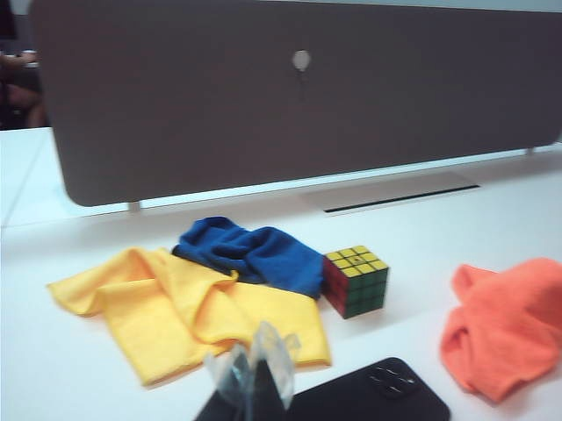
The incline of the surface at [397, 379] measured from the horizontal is 2°.
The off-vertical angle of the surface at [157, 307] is 83°.
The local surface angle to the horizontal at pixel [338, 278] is 86°.
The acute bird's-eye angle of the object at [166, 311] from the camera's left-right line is 19°.
